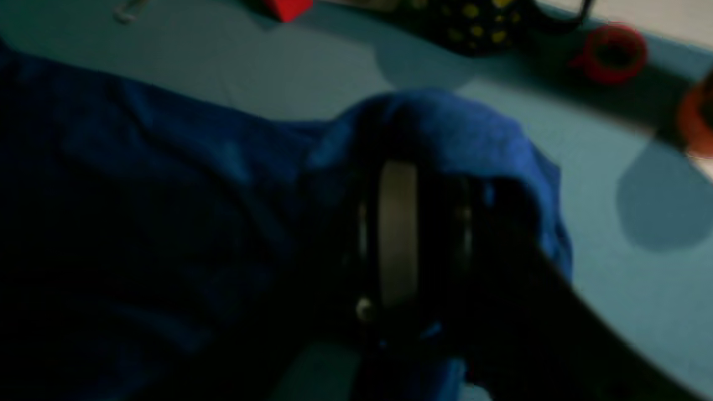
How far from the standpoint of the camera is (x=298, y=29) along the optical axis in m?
0.384

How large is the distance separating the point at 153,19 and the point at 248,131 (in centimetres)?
13.7

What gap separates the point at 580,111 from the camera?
322 millimetres

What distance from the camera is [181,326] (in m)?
0.303

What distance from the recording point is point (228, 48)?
386 mm

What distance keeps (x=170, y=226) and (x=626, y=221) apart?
1.008 ft

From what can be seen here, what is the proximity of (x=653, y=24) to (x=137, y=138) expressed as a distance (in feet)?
1.331

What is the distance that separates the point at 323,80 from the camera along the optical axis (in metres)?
0.365

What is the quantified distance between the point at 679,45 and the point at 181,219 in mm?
392

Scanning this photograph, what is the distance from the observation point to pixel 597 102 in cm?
32.2

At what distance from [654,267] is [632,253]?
1.6 centimetres

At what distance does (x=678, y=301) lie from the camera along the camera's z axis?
0.266m

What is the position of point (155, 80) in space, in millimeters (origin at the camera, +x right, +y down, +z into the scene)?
(-153, -92, 386)

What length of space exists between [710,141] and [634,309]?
124mm

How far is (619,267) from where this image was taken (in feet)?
0.912

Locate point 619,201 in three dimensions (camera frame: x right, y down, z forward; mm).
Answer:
(180, 1, 294)

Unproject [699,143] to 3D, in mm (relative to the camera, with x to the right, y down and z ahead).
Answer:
(232, -39, 283)

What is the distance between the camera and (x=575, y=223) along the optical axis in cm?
29.3
